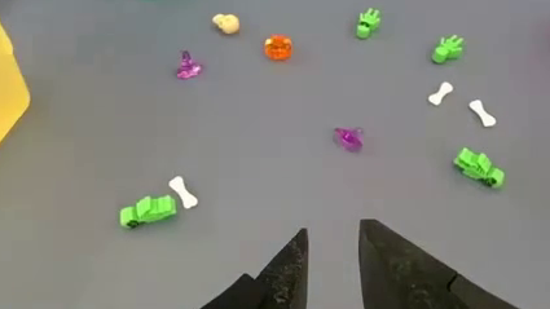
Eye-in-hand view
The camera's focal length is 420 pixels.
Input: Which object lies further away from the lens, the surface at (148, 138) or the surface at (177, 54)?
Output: the surface at (177, 54)
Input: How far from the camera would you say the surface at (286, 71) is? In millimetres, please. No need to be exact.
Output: roughly 354 millimeters
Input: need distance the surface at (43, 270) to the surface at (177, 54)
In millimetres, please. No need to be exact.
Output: roughly 200 millimeters
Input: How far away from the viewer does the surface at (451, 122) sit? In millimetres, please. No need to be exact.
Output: roughly 323 millimeters
